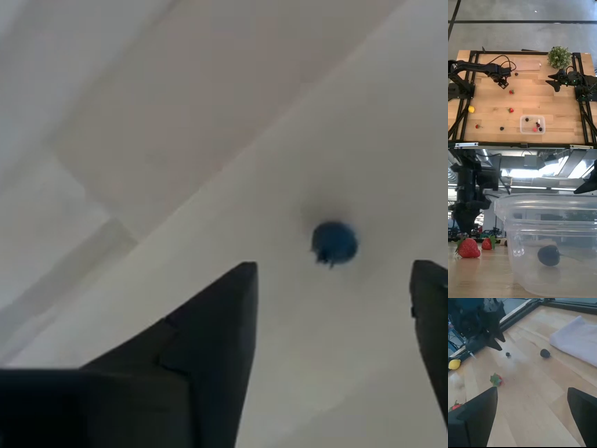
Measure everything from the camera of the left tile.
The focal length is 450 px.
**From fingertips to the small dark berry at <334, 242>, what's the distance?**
1.5in

